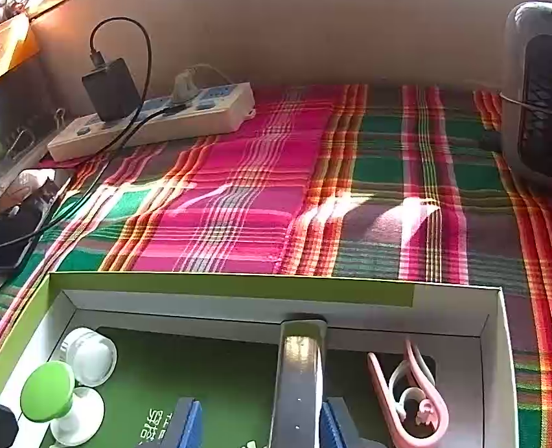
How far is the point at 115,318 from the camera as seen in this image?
0.22m

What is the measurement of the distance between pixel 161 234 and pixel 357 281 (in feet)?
0.53

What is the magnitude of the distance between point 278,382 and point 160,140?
1.038 ft

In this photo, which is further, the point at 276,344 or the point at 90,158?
the point at 90,158

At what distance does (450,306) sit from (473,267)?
0.196 ft

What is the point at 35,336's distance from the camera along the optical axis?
0.20m

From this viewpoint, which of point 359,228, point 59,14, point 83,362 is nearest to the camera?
point 83,362

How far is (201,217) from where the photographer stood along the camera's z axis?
0.906ft

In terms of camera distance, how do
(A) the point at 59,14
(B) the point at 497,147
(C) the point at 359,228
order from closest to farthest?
(C) the point at 359,228 < (B) the point at 497,147 < (A) the point at 59,14

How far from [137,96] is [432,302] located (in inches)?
16.22

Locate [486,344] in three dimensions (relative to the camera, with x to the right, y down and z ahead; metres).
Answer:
(0.093, 0.048, 0.152)

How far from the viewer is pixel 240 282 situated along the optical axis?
180 mm

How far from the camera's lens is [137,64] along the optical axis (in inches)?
19.91

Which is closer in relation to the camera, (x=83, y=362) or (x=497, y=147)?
(x=83, y=362)

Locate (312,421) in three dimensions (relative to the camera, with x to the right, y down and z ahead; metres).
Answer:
(0.015, 0.077, 0.142)

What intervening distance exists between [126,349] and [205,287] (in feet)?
0.20

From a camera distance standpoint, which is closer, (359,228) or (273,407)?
(273,407)

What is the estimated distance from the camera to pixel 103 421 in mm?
167

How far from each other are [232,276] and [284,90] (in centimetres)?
32.6

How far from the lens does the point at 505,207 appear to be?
0.24m

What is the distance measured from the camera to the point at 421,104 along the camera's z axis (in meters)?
0.37

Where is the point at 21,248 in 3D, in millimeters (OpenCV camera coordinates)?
(-219, 11, 295)

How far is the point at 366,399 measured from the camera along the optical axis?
15.5 cm
